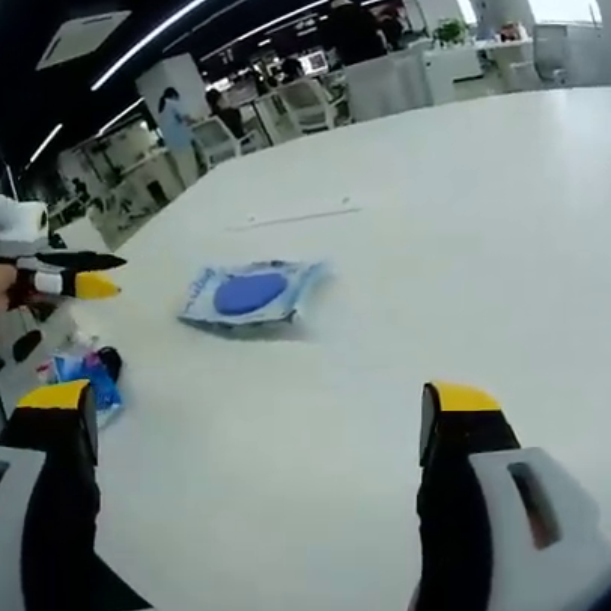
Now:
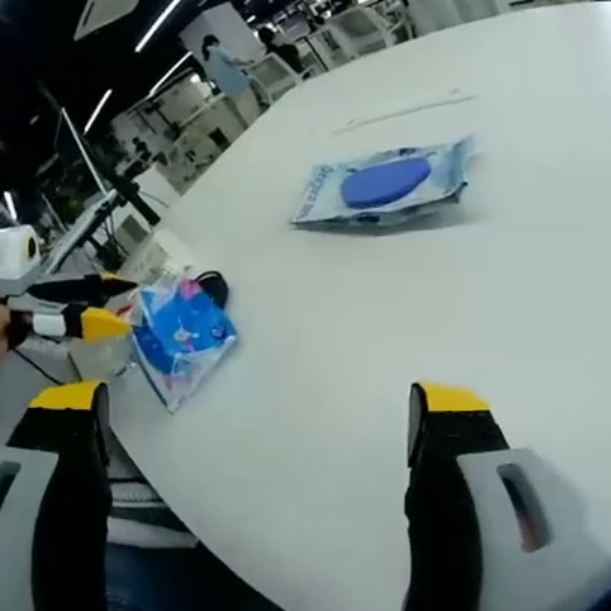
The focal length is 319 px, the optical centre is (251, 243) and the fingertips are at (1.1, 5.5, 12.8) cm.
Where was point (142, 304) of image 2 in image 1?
[55, 368]
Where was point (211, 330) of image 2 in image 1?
[104, 396]
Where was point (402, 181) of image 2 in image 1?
[259, 295]
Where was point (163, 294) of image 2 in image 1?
[72, 361]
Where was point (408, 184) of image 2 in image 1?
[263, 299]
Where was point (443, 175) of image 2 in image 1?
[290, 295]
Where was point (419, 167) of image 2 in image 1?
[276, 284]
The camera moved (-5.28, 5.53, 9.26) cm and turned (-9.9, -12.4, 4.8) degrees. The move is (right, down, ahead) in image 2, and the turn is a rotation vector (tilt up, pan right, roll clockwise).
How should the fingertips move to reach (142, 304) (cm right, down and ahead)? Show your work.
Match in image 1: (55, 368)
Lens distortion: too large to triangulate
Estimated depth ≈ 34.6 cm
Right of the camera ≈ -12.6 cm
Down from the camera ≈ 7.0 cm
From the fingertips = (right, down, depth) - fingertips = (-12.6, 7.0, 34.6) - (1.1, 5.5, 12.8) = (-13.7, 1.5, 21.8) cm
If I closed now, would that point be between the fingertips? no
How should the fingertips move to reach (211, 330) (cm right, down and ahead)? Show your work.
Match in image 1: (104, 396)
Lens distortion: too large to triangulate
Estimated depth ≈ 29.1 cm
Right of the camera ≈ -3.8 cm
Down from the camera ≈ 8.2 cm
From the fingertips = (right, down, depth) - fingertips = (-3.8, 8.2, 29.1) - (1.1, 5.5, 12.8) = (-4.9, 2.7, 16.3) cm
If I closed now, would that point be between the fingertips? no
